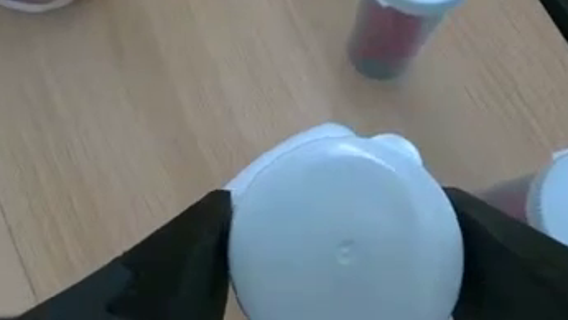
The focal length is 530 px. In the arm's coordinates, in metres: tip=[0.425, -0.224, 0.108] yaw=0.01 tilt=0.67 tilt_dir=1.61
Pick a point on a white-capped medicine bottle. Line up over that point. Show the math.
White-capped medicine bottle: pixel (344, 254)
Going straight down, the gripper lands at: (336, 214)
Offset right in the picture ≈ -0.001 m
Offset up in the picture ≈ -0.010 m
Picture right, in the arm's axes = (cos(yaw), sin(yaw)) = (cos(0.01), sin(0.01)) = (1.000, 0.010)
Picture up, in the arm's axes = (-sin(yaw), cos(yaw)) = (-0.010, 1.000)
Move = offset right * picture right + offset up * picture up = -0.001 * (1.000, 0.010) + (-0.010) * (-0.010, 1.000) = (-0.001, -0.010) m
New position = tip + move = (0.425, -0.224) + (-0.001, -0.010) = (0.424, -0.234) m
Length of the move = sqrt((-0.001)^2 + (-0.010)^2) = 0.010 m
Lined up before moving (within 0.02 m)? 0.010 < 0.02, so yes
